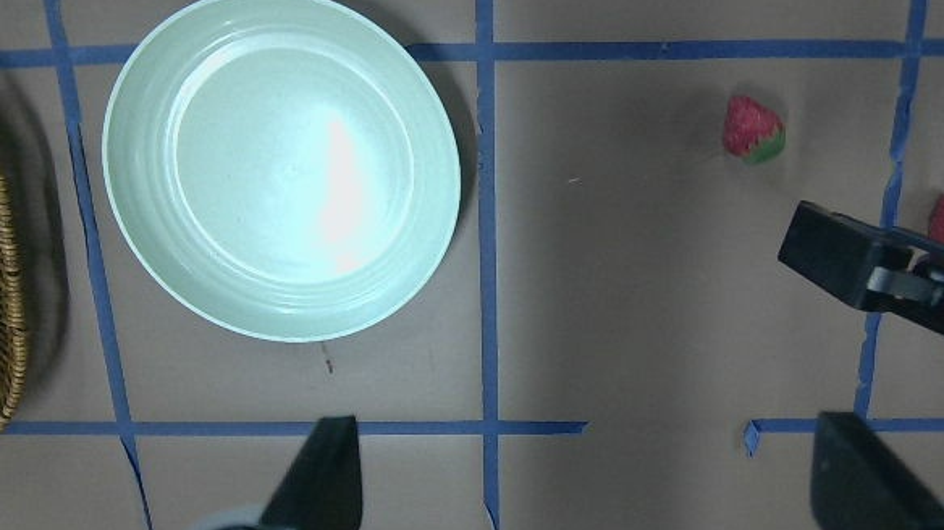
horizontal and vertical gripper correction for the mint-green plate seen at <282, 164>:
161 millimetres to the left / 30 millimetres up
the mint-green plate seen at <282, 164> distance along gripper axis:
284 millimetres
